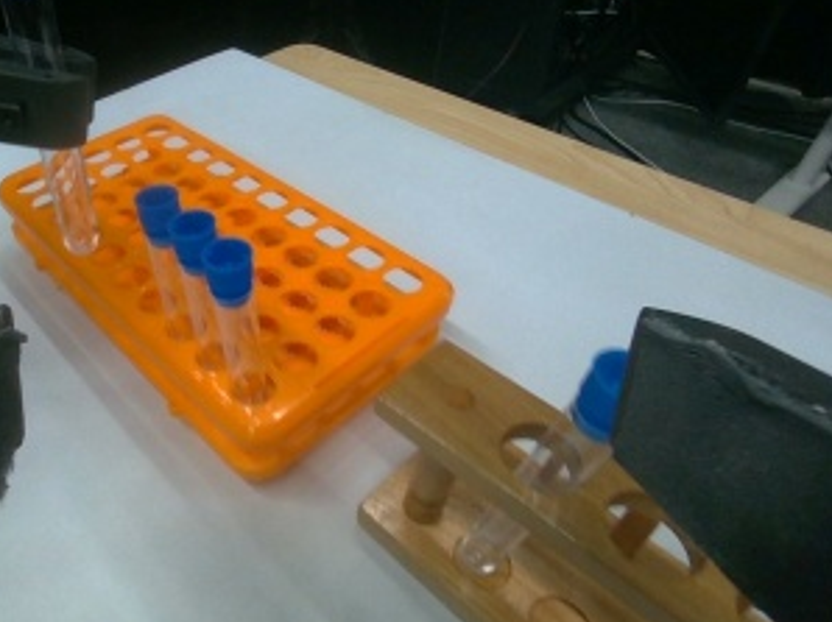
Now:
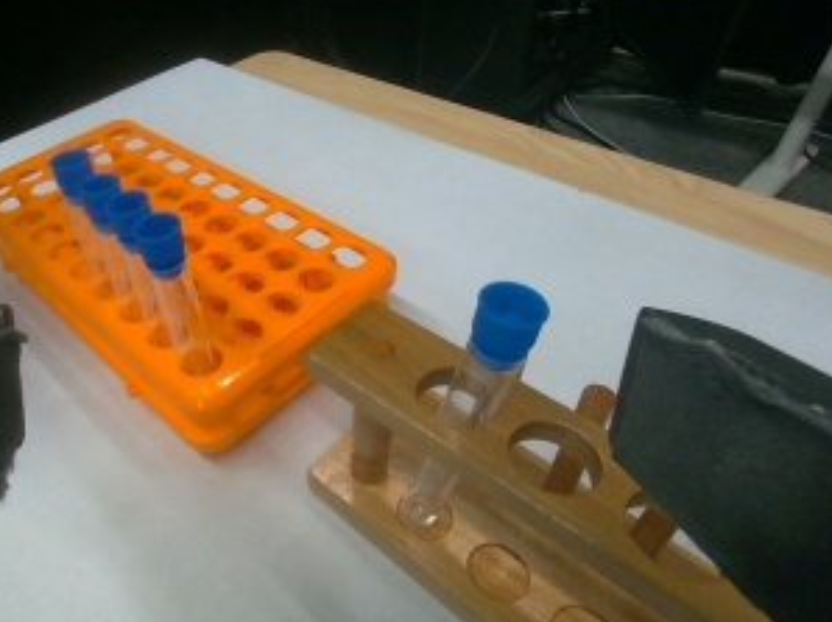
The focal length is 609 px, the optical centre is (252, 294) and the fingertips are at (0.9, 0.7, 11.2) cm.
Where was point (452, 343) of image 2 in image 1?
[536, 397]
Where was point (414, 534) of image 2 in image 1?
[470, 580]
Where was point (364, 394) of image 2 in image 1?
[443, 447]
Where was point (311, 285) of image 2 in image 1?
[366, 310]
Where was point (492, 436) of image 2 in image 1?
[579, 501]
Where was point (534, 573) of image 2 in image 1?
out of view
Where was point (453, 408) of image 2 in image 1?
[535, 465]
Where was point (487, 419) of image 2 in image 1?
[575, 483]
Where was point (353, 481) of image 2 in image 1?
[405, 519]
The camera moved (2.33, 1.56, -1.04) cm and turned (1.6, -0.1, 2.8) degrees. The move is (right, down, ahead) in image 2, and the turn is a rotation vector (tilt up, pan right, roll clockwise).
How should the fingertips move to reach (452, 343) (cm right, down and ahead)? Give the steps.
In image 1: (536, 397)
Lens distortion: small
With the camera's turn undone = (536, 397) rotated by (-1.6, 0.1, -2.8) degrees = (544, 401)
Parallax in x = 544 - 452 = 92 px
Pixels from centre = 544 - 252 = 292 px
Depth = (focal length * move right - pixels from centre * move ahead) / parallax = (609 * 2.33 - 292 * (-1.04)) / 92 = (1418.97 - (-303.68)) / 92 = 1722.65 / 92 = 18.7 cm
Right of the camera = (x - centre x) * depth / focal length = (452 - 252) * 18.7 / 609 = 6.1 cm
Down from the camera = (y - centre y) * depth / focal length = (343 - 294) * 18.7 / 609 = 1.5 cm
Offset = (right, down, depth) - fingertips = (6.1, 1.5, 18.7) - (0.9, 0.7, 11.2) = (5.2, 0.8, 7.5) cm
If I closed now, would that point be between the fingertips? no
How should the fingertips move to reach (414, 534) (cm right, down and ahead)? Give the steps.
In image 1: (470, 580)
Lens distortion: small
With the camera's turn undone = (470, 580) rotated by (-1.6, 0.1, -2.8) degrees = (488, 590)
Parallax in x = 488 - 414 = 74 px
Pixels from centre = 488 - 252 = 236 px
Depth = (focal length * move right - pixels from centre * move ahead) / parallax = (609 * 2.33 - 236 * (-1.04)) / 74 = (1418.97 - (-245.44)) / 74 = 1664.41 / 74 = 22.5 cm
Right of the camera = (x - centre x) * depth / focal length = (414 - 252) * 22.5 / 609 = 6.0 cm
Down from the camera = (y - centre y) * depth / focal length = (534 - 294) * 22.5 / 609 = 8.9 cm
Offset = (right, down, depth) - fingertips = (6.0, 8.9, 22.5) - (0.9, 0.7, 11.2) = (5.1, 8.2, 11.3) cm
If I closed now, would that point be between the fingertips? no
